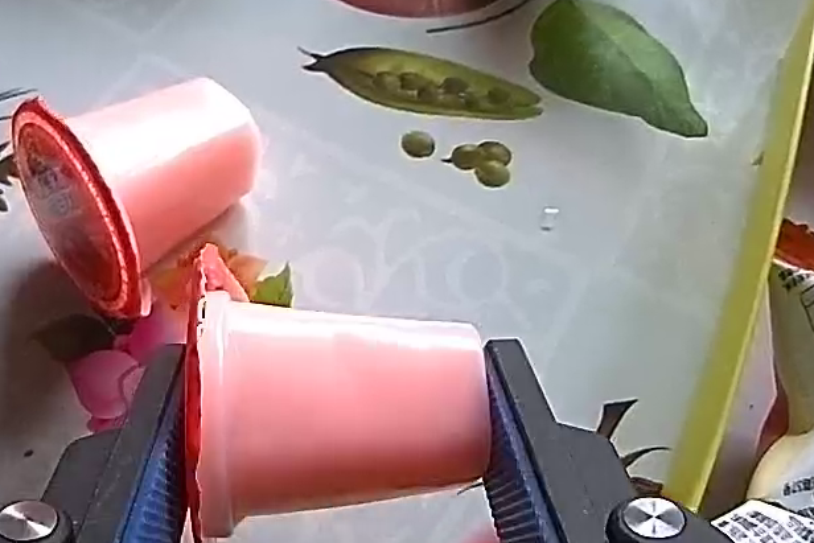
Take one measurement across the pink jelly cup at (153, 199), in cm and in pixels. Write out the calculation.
True size ≈ 4.5 cm
Endpoints: (35, 214), (251, 187)
Size in the image = √((251 - 35)² + (214 - 187)²) = 218 px
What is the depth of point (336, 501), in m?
0.103
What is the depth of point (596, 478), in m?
0.085
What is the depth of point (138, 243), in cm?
14.7
